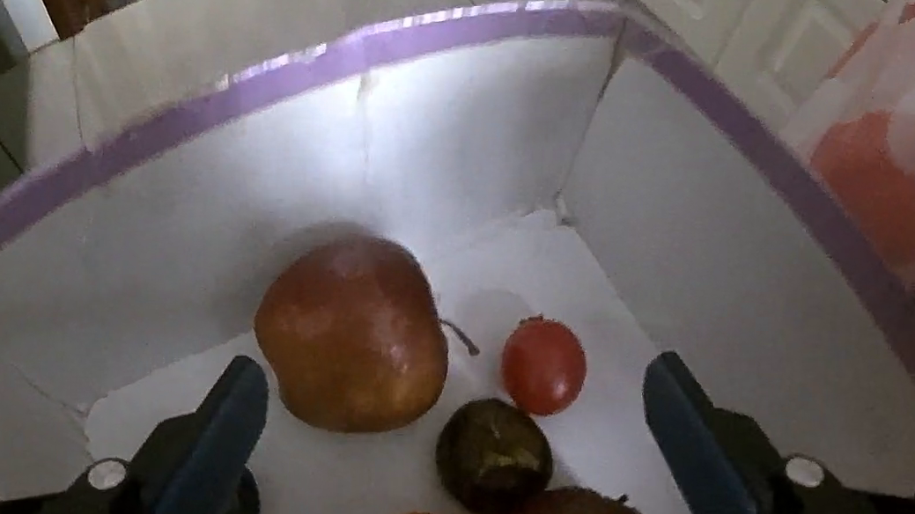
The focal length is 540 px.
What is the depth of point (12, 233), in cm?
10.9
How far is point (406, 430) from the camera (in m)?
0.197
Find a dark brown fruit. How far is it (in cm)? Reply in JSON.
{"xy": [350, 334], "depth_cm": 15.4}
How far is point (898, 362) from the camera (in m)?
0.116
